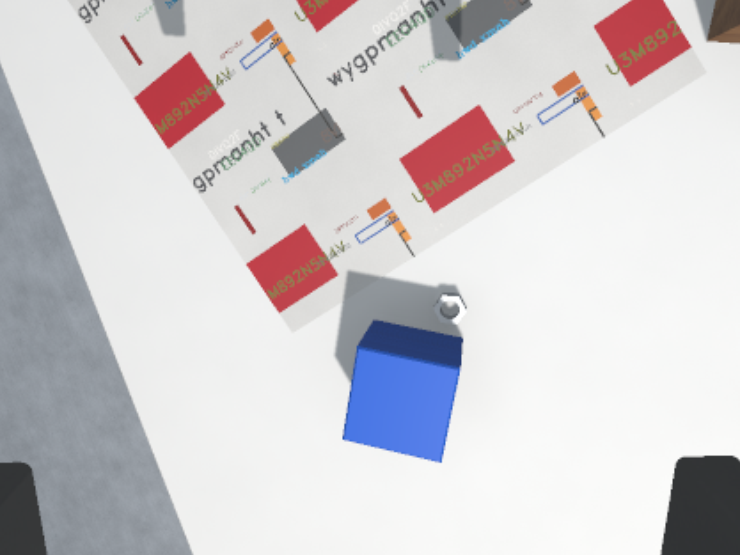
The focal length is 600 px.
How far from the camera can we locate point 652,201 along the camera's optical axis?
25.4 centimetres

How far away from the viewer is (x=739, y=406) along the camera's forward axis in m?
0.26

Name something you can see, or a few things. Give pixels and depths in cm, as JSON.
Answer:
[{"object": "nut", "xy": [449, 318], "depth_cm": 27.3}, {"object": "block", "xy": [403, 389], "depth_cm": 24.4}]

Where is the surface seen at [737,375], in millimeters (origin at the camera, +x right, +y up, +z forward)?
(158, -42, 262)

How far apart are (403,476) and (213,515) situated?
0.353 feet

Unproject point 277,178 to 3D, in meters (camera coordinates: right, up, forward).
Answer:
(-0.043, 0.046, 0.279)

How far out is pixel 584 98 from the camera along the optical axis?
0.820 ft

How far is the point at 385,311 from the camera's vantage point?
0.929 ft

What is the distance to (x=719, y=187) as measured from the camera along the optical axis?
0.25 meters

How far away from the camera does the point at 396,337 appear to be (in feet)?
0.86

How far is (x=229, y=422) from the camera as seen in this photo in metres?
0.31

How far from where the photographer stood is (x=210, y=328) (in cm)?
30.1
